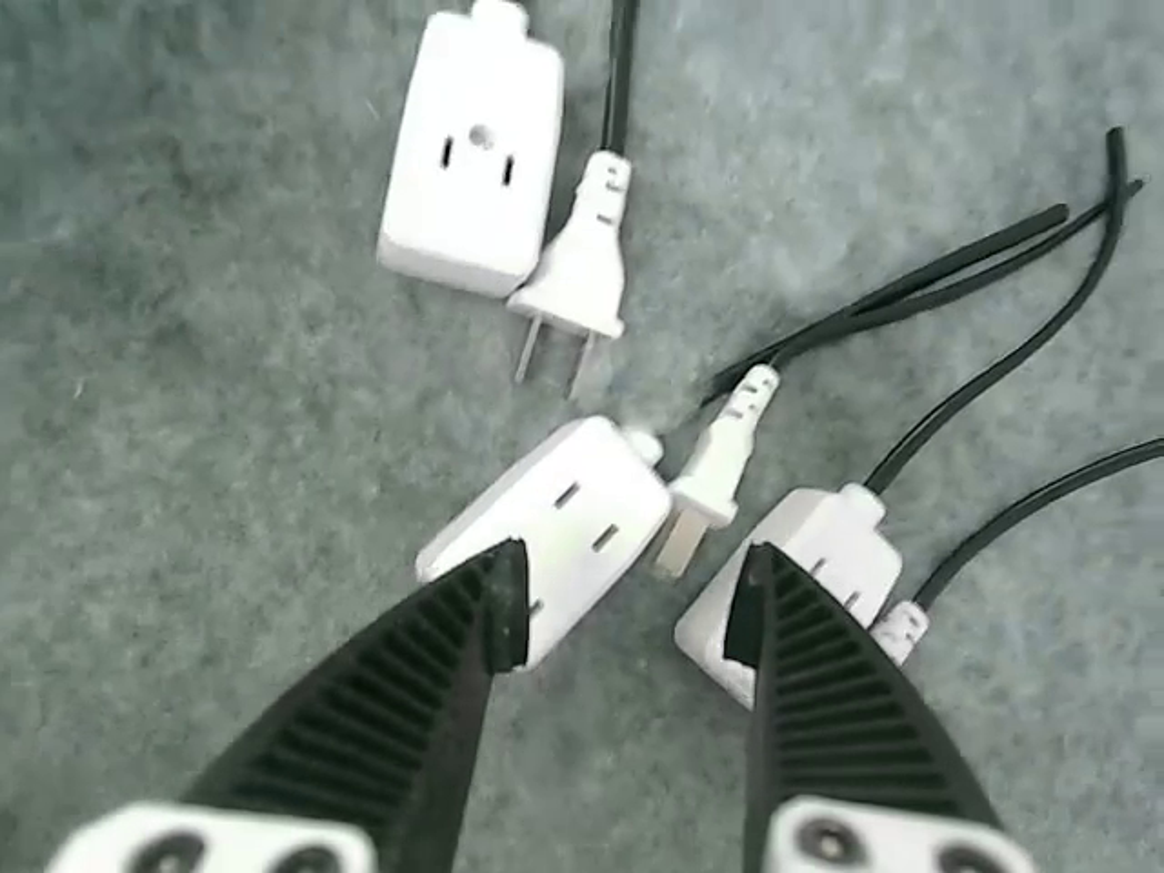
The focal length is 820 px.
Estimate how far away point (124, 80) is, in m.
0.157
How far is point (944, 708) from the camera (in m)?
0.211
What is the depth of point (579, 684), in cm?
18.4
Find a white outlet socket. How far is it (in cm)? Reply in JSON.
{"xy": [548, 528], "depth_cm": 16.1}
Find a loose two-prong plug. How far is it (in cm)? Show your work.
Pixel: (706, 475)
Endpoints: (678, 575), (742, 378)
Size in the image = sqrt((742 - 678)^2 + (575 - 378)^2) = 207 px
Real size ≈ 4.8 cm
Depth = focal length * real size / size in the image = 820 * 4.8 / 207 = 19.0 cm
